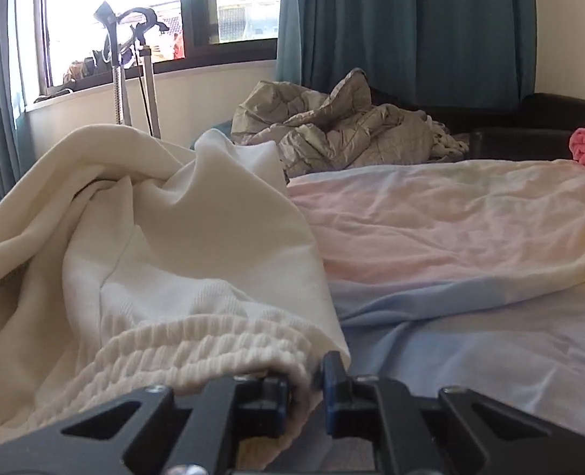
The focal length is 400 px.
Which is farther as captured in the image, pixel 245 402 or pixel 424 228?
pixel 424 228

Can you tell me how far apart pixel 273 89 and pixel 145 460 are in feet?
4.640

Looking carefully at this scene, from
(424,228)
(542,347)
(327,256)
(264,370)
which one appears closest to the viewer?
(264,370)

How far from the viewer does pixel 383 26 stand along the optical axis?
1.501 meters

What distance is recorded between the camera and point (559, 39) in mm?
1378

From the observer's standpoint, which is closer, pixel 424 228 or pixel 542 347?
pixel 542 347

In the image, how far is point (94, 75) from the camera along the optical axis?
1.613m

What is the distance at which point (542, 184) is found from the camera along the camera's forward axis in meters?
0.551

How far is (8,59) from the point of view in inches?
52.05

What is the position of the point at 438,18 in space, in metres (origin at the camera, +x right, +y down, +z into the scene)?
(0.625, -0.972, 1.499)

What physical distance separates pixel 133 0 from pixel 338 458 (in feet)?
6.614

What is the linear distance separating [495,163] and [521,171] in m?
0.057

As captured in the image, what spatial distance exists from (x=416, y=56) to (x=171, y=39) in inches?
42.97

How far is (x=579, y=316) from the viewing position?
0.275 meters

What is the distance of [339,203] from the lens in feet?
1.705

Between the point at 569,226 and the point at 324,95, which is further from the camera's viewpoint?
the point at 324,95

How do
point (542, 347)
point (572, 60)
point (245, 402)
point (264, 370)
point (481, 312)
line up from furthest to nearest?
point (572, 60)
point (481, 312)
point (542, 347)
point (264, 370)
point (245, 402)

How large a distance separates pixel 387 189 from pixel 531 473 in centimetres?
51.1

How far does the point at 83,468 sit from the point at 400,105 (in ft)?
5.412

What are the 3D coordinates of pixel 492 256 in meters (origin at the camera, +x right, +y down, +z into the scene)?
(0.212, 0.017, 0.391)

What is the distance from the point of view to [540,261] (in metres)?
0.365

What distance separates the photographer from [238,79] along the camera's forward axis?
160.5cm

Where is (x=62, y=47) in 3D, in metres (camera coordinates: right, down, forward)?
(-1.143, -0.966, 1.611)
